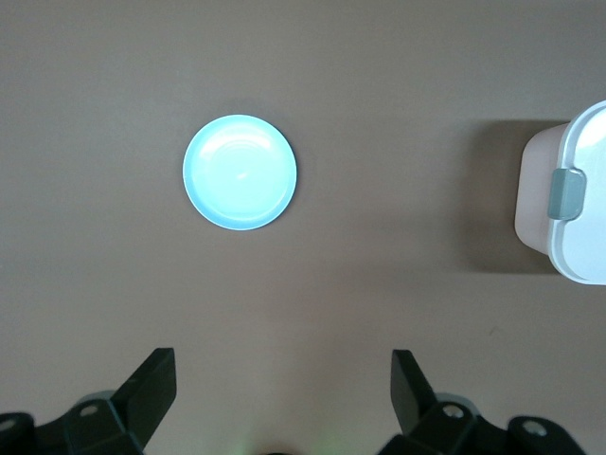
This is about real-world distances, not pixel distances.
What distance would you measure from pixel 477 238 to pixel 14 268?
0.811 metres

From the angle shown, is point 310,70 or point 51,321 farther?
point 51,321

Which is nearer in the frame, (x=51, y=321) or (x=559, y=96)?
(x=559, y=96)

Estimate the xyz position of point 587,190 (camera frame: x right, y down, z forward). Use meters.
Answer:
(0.355, -0.052, 0.459)

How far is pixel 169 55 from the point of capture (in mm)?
583

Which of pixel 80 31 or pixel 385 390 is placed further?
pixel 385 390

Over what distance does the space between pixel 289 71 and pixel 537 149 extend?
40.0cm

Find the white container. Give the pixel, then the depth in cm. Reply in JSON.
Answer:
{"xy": [568, 195], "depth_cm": 46.0}

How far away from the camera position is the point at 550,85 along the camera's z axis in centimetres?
58.6

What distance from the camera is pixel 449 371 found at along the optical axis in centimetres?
66.8

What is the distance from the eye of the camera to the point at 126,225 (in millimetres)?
629

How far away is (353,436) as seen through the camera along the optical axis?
69.2 centimetres

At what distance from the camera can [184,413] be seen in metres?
0.686

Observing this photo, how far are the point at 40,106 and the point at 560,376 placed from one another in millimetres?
1022

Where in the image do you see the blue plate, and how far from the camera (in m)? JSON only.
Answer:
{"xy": [240, 172], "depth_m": 0.608}

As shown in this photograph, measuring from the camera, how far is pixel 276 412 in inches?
26.95

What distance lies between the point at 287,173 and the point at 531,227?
38.9 centimetres

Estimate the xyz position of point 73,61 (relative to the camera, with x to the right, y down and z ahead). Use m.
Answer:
(-0.374, -0.274, 0.585)

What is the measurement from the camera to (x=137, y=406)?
11.8 cm
